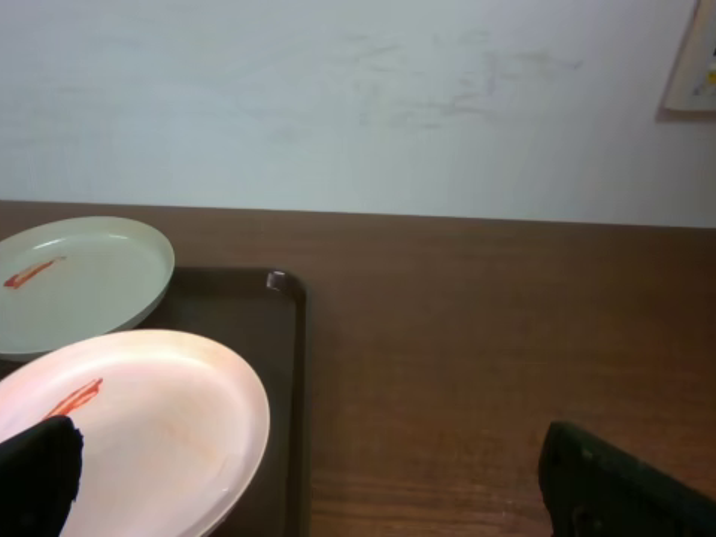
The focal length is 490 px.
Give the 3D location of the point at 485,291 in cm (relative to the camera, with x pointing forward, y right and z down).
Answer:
(47.4, 11.9, 2.2)

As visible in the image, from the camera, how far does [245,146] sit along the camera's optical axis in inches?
22.61

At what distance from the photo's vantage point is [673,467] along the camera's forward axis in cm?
31.0

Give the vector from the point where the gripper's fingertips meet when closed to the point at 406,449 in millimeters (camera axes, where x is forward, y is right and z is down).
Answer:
(210, 39, 78)

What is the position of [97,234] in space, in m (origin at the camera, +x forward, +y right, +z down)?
(0.464, -0.264, -0.034)

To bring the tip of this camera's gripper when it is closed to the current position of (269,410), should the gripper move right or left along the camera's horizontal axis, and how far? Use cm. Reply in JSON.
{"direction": "left", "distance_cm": 4.5}

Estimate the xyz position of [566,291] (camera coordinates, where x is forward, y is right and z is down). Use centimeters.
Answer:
(48.3, 19.7, 2.2)

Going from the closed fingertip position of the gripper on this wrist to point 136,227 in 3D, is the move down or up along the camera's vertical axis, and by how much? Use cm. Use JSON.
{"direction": "up", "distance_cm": 7.5}

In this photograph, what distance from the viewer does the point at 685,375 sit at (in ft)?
1.268

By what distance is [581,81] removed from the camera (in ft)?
1.806

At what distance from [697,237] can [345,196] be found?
418 mm

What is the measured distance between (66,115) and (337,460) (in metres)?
0.525

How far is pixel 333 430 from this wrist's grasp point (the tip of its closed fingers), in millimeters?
229

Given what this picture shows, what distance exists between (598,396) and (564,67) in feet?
1.184

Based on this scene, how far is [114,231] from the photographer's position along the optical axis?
466 millimetres

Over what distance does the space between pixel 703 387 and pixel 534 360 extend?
11.5 centimetres

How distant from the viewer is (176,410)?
1.013ft

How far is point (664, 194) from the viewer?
61.8 centimetres

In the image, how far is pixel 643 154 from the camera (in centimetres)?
59.3

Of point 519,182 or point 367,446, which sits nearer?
point 367,446

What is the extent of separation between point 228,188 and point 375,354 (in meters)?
0.329

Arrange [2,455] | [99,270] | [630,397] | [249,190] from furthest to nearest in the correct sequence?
[249,190]
[99,270]
[630,397]
[2,455]

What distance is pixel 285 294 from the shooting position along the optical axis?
1.440 feet

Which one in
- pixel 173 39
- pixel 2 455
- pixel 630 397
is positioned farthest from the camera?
pixel 173 39

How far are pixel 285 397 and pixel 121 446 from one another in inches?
4.28

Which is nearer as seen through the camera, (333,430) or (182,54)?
(333,430)

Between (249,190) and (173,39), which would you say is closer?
(173,39)
